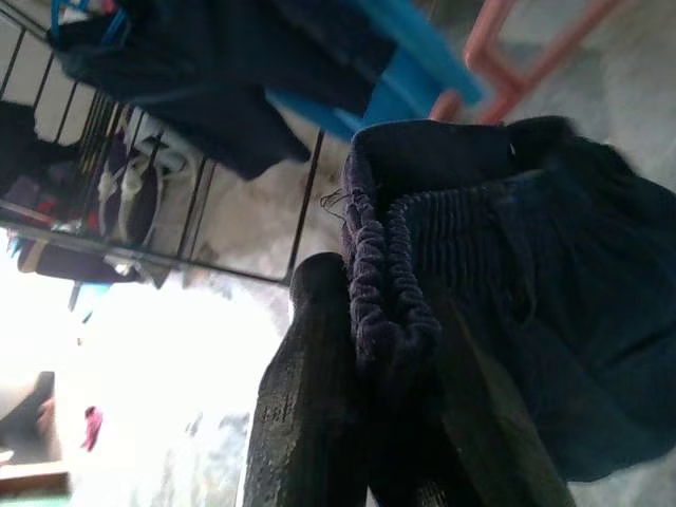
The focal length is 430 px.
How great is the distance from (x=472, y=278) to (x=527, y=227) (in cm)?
2.6

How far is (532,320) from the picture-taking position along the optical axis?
0.12 meters

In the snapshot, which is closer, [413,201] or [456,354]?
[456,354]

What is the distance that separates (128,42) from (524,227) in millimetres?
619

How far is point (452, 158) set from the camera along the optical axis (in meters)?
0.13

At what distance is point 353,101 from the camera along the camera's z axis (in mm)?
722

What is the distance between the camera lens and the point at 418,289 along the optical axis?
0.230 feet

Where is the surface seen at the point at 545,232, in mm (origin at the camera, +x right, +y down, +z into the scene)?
(60, -6, 125)

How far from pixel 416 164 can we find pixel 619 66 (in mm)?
881

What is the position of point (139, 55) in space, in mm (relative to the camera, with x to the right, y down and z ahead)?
(-272, -267, 580)

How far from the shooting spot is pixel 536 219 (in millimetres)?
125

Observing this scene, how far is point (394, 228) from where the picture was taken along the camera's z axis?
0.09 m

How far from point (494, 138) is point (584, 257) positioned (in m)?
0.04

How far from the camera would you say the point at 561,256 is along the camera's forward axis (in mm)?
126

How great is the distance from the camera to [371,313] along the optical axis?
64mm

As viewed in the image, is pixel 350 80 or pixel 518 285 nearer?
pixel 518 285

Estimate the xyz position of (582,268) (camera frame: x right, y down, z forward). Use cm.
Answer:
(7.2, 0.5, 12.7)

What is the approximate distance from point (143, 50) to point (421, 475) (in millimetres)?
660

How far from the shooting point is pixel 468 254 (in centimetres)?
11.3

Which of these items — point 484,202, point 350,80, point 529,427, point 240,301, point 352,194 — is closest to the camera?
point 529,427

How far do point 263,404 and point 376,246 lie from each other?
33 mm

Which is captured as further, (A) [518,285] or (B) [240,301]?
(B) [240,301]

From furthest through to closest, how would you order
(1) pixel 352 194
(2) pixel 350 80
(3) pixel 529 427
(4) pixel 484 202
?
(2) pixel 350 80, (4) pixel 484 202, (1) pixel 352 194, (3) pixel 529 427
